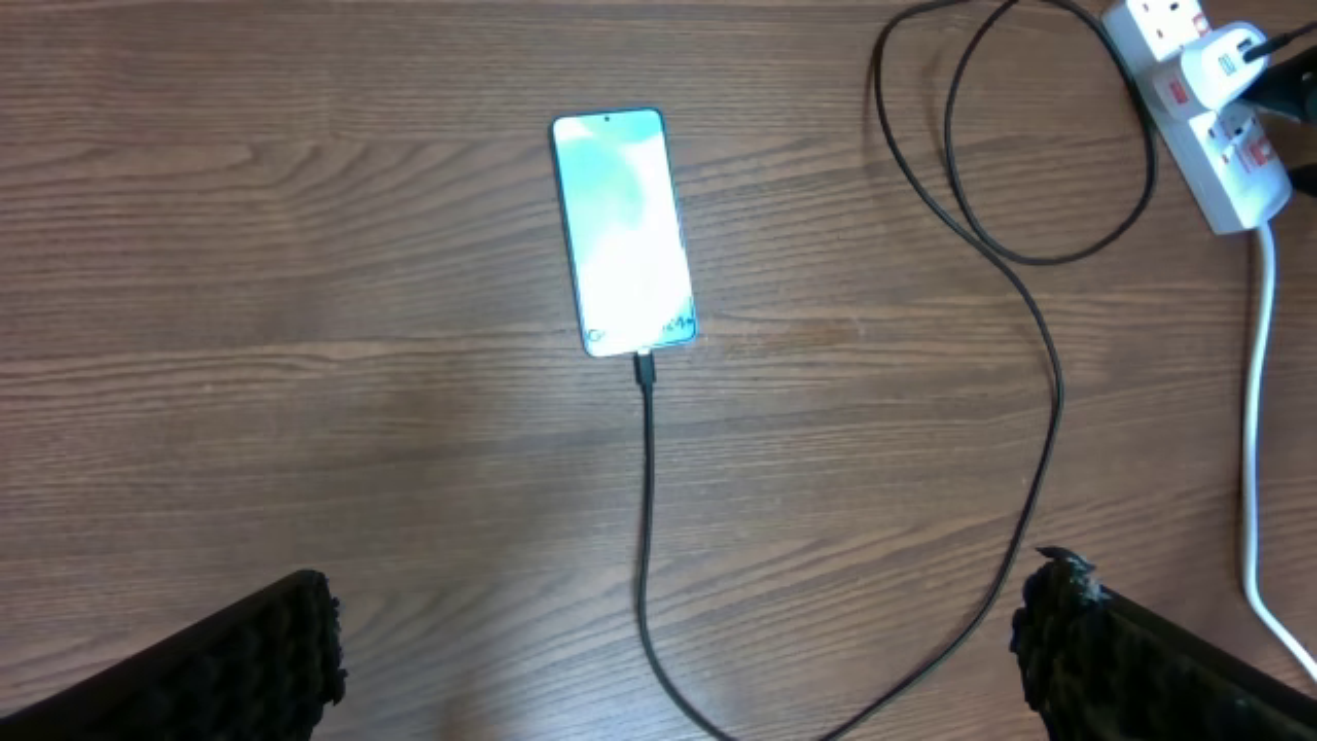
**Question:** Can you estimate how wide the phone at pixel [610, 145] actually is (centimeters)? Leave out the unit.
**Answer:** 7.5

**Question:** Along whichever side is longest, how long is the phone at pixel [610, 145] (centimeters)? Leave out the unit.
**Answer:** 15.6

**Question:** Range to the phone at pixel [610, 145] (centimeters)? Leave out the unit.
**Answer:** 43.8

